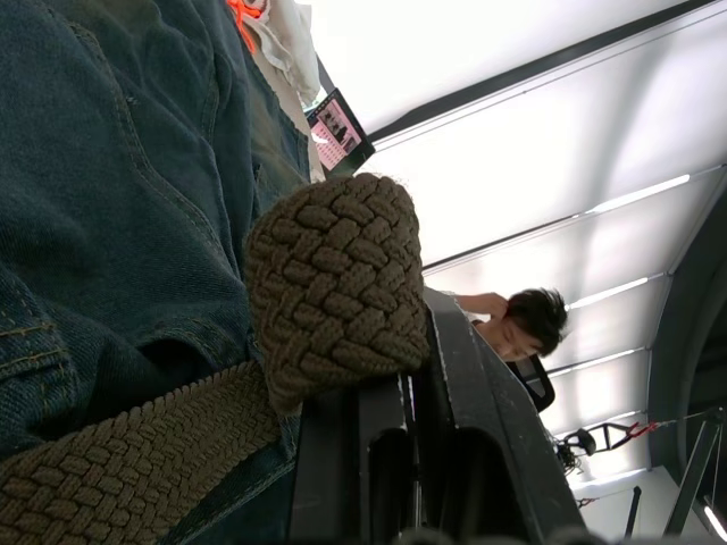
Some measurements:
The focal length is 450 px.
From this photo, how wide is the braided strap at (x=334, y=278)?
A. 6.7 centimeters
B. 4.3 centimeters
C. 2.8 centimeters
C

